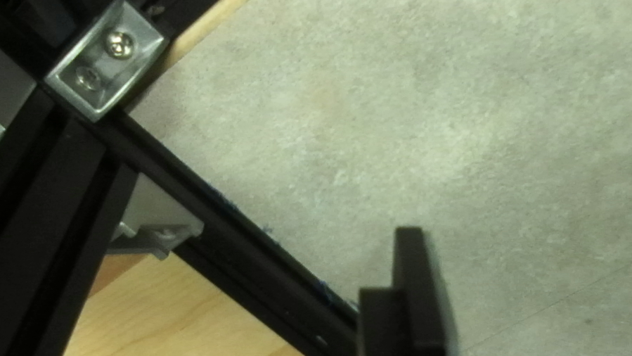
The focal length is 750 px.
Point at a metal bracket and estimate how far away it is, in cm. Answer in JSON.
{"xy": [117, 51], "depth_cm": 23.0}
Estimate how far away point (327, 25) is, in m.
0.230
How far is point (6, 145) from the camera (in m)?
0.200
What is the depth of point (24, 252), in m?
0.185
